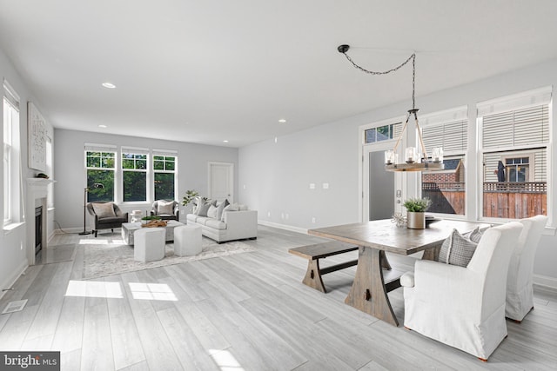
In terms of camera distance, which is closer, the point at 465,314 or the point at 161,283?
the point at 465,314

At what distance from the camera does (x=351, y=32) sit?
102 inches

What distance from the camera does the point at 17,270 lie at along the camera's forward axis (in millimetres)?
3383

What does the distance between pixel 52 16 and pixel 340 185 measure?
514cm

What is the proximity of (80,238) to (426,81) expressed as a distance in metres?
7.56

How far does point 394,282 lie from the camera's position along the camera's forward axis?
273 centimetres

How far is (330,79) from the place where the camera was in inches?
147

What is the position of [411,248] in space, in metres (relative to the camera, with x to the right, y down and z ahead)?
(1.04, 0.49, 2.04)

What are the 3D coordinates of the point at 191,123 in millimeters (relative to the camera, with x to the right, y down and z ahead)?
(-2112, -1492, 6254)

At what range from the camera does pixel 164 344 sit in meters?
1.98

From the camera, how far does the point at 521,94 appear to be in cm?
343

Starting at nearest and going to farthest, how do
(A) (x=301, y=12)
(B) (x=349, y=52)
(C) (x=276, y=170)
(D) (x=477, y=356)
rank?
(D) (x=477, y=356)
(A) (x=301, y=12)
(B) (x=349, y=52)
(C) (x=276, y=170)

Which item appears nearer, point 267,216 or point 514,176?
point 514,176

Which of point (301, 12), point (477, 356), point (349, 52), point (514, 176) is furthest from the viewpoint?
point (514, 176)

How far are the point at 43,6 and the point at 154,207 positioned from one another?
5868mm

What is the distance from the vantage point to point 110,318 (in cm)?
237

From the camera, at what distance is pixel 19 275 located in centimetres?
339

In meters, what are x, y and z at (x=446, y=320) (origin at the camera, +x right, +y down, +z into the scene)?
(1.27, 1.02, 1.96)

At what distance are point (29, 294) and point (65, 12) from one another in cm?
291

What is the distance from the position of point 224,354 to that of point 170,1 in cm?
281

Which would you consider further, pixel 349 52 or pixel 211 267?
pixel 211 267

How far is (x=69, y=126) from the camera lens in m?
6.53

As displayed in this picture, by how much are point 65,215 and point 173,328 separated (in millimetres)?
6618
